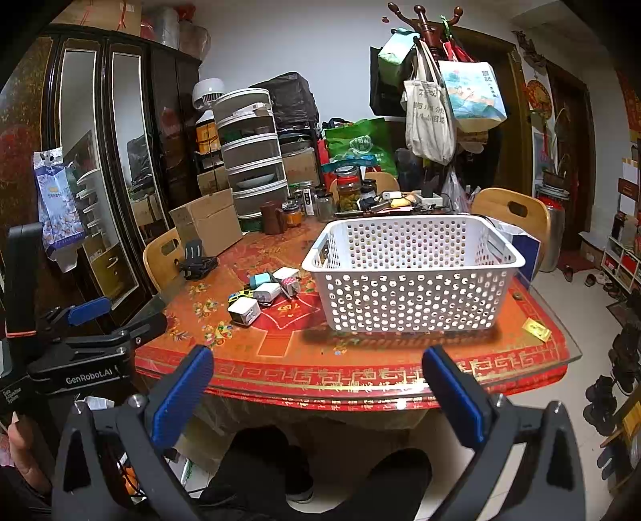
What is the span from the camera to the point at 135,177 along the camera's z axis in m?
1.038

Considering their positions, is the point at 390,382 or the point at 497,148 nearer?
the point at 390,382

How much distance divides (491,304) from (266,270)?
20.80 inches

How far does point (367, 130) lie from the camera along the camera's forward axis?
1.236 metres

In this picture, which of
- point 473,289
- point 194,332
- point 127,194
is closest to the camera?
point 473,289

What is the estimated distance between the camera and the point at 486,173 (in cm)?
100.7

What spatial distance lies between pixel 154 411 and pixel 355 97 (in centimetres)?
188.5

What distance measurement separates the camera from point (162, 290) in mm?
659

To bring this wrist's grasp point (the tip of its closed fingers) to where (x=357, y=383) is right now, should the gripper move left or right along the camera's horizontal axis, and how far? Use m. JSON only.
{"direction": "right", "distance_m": 0.048}

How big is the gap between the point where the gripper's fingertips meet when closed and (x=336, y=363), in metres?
0.219

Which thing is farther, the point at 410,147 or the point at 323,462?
the point at 410,147

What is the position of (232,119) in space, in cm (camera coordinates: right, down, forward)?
(-34.5, -61.9, 80.4)

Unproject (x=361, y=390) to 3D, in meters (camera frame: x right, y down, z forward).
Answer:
(0.053, 0.143, 0.279)

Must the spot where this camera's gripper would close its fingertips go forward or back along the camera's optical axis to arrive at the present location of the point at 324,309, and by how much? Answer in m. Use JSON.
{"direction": "forward", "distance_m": 0.216}

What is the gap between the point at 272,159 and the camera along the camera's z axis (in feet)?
2.989

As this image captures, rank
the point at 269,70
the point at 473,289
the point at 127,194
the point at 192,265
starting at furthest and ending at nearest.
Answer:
the point at 269,70 > the point at 127,194 > the point at 192,265 > the point at 473,289

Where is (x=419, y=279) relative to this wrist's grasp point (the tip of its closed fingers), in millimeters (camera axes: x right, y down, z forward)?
(121, -30, 152)

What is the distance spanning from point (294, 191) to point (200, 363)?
1.016 metres

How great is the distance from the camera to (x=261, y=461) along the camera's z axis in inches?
15.24

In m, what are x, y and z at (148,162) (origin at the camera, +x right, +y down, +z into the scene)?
(-0.944, -0.618, 1.024)

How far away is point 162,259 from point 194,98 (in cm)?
125.2

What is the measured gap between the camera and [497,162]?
1005mm

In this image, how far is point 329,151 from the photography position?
136.8 cm

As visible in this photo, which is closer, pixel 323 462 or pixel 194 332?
pixel 194 332

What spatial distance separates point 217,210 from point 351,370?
73.2 centimetres

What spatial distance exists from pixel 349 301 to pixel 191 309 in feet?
1.347

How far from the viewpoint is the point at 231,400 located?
0.311 m
